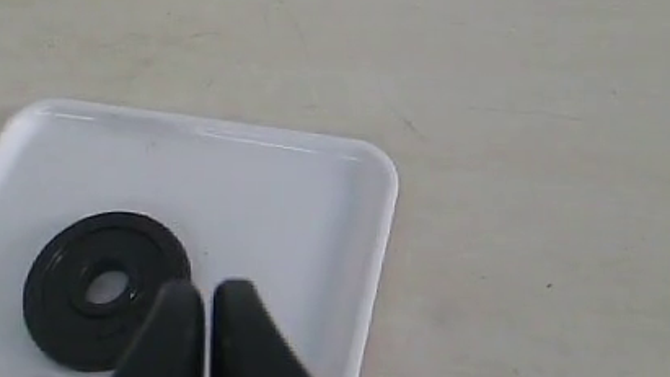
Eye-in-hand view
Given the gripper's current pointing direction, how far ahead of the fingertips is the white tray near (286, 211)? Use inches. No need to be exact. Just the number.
12
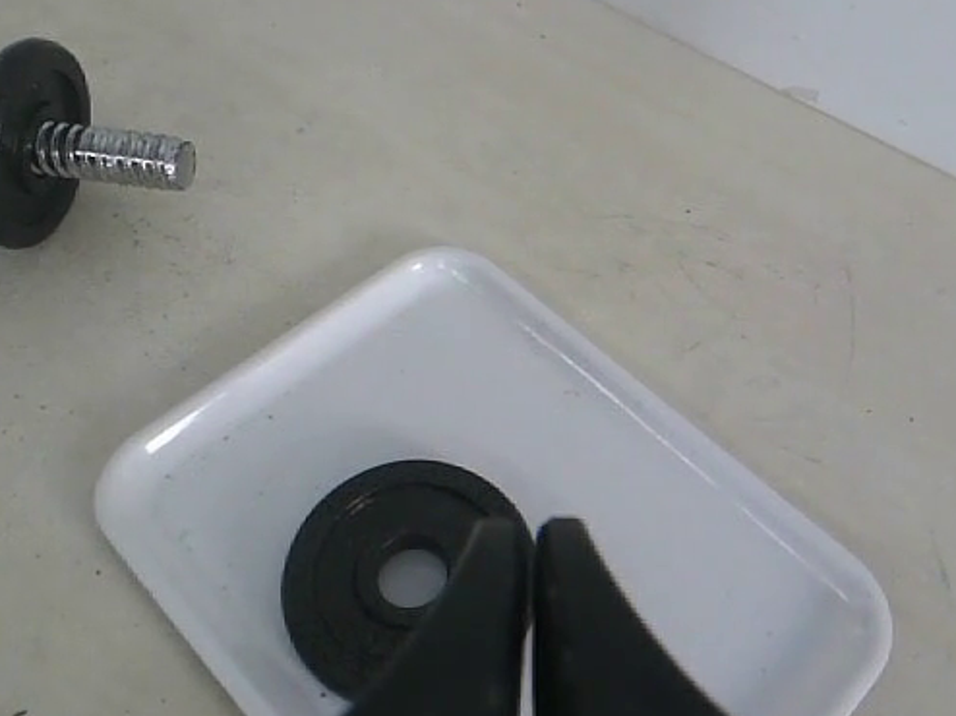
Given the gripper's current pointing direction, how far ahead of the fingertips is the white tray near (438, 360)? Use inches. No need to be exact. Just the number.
12
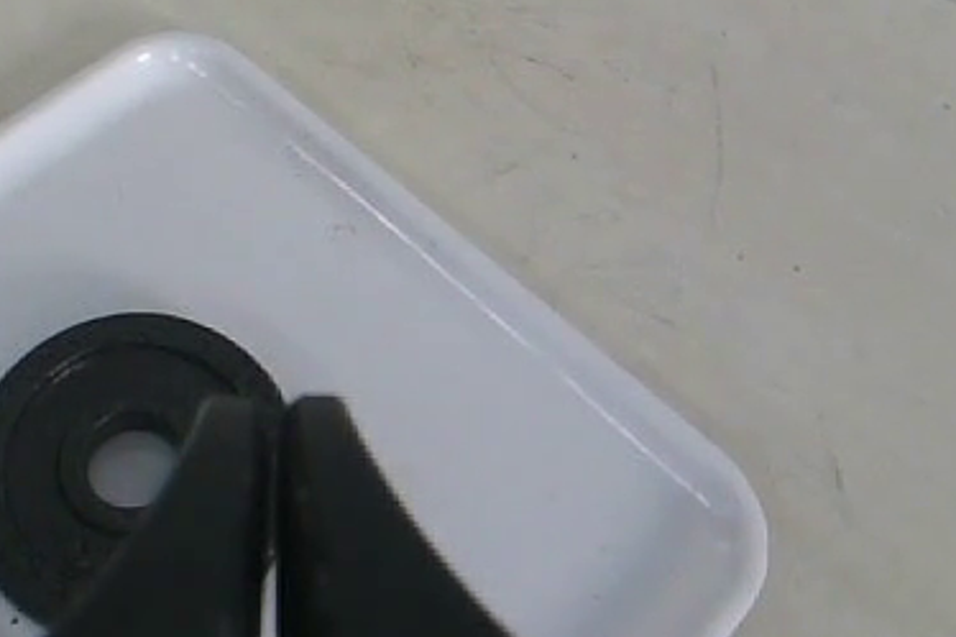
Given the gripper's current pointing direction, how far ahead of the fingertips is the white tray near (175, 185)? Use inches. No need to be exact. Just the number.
12
